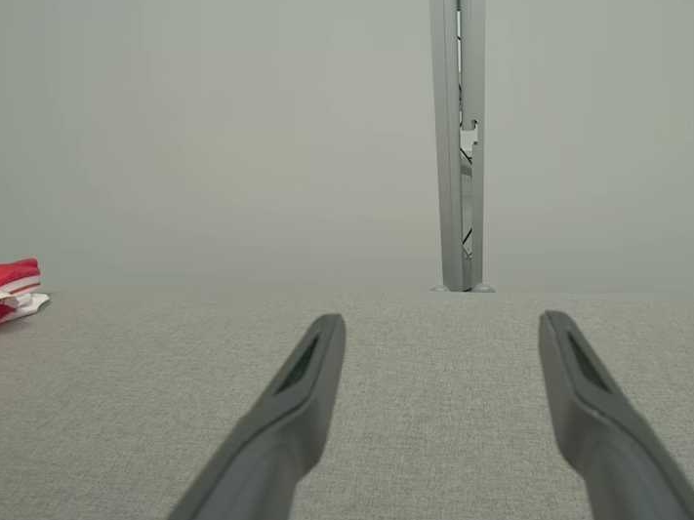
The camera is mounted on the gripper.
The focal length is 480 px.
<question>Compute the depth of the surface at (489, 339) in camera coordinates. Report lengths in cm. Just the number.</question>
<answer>38.0</answer>
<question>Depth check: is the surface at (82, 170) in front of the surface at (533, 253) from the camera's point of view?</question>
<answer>no</answer>
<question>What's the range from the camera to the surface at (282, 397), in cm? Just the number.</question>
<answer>8.5</answer>
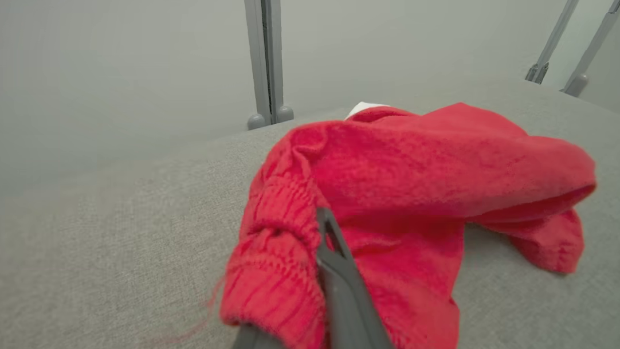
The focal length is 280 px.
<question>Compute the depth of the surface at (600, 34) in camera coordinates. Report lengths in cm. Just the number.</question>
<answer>77.8</answer>
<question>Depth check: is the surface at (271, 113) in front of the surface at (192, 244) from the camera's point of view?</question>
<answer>no</answer>
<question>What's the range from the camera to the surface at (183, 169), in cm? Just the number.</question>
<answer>26.5</answer>
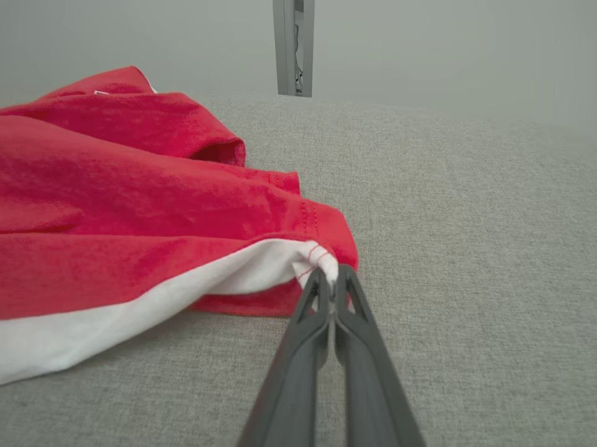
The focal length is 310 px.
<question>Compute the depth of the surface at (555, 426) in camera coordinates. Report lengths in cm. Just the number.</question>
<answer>10.6</answer>
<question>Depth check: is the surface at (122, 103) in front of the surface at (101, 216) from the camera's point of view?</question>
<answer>no</answer>
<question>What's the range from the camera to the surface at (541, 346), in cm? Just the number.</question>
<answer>12.9</answer>
